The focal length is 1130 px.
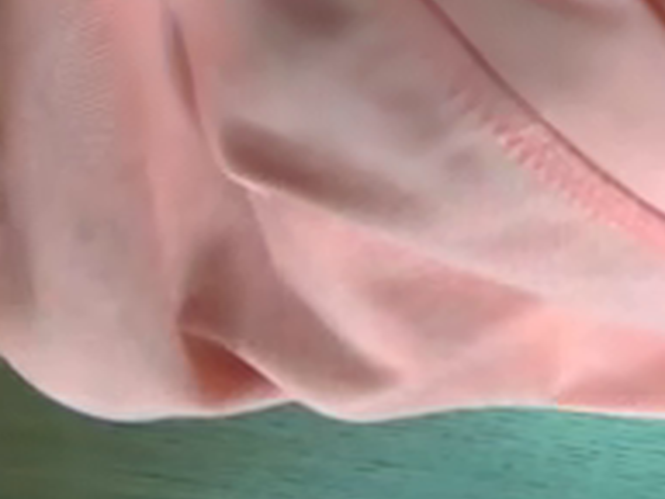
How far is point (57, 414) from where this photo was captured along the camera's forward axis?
0.199m

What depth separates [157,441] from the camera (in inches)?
8.13

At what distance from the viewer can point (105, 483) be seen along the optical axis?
0.695 feet

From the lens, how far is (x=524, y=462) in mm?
222

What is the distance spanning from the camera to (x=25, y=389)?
0.194 metres

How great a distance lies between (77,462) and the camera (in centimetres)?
20.8

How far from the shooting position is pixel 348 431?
21.1 cm
